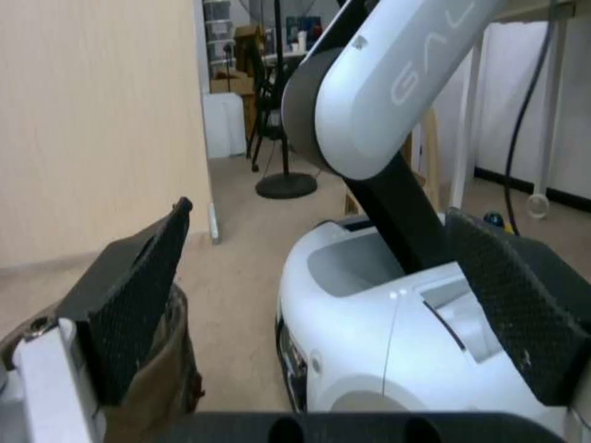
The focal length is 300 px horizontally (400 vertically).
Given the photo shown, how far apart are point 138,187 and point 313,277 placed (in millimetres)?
1037

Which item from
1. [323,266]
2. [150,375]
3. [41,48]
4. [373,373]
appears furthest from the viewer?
[41,48]

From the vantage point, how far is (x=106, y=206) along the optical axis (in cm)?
126.8

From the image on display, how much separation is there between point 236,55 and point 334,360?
3.906 meters

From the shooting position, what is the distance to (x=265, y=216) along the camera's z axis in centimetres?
156.8

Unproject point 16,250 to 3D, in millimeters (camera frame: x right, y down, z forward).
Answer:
(-1145, 91, 1202)

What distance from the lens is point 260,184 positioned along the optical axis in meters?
1.973

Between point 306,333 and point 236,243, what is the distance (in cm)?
87.1

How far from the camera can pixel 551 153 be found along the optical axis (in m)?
1.460

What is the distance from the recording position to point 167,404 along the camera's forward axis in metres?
0.393

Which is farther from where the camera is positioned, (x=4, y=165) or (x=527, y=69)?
(x=527, y=69)

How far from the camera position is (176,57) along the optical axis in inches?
48.62

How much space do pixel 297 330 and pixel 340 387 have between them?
0.370ft

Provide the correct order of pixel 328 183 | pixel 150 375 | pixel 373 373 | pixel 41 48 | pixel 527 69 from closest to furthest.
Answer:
pixel 150 375, pixel 373 373, pixel 41 48, pixel 527 69, pixel 328 183

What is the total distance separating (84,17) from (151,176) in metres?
0.498

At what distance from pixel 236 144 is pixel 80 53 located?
6.507 ft

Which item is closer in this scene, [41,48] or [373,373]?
[373,373]

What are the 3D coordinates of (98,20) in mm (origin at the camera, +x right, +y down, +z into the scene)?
(-758, -573, 1127)

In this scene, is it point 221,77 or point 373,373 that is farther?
point 221,77

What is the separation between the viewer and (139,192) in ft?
4.255

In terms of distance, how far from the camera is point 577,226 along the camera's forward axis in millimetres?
1256

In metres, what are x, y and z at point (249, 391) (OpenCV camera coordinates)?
(-0.106, 0.285, 0.661)

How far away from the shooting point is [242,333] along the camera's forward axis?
2.720ft
